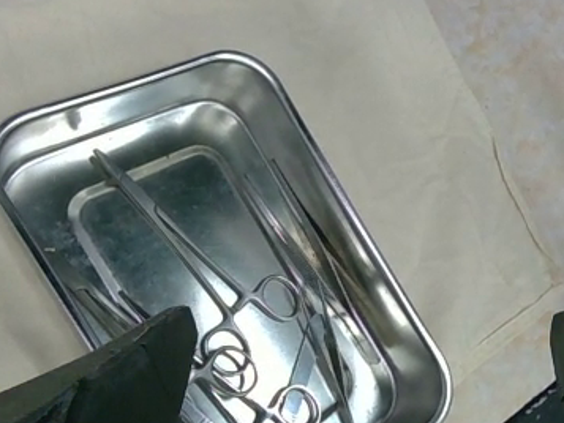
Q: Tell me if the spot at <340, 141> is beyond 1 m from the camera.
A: No.
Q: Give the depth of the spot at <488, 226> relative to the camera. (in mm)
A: It's about 449 mm away.
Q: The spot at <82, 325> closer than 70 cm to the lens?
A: Yes.
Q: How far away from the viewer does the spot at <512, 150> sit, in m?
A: Its depth is about 0.492 m.
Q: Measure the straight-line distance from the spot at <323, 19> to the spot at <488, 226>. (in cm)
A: About 19.3 cm apart.
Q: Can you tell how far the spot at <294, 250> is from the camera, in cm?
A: It's about 37.6 cm away.
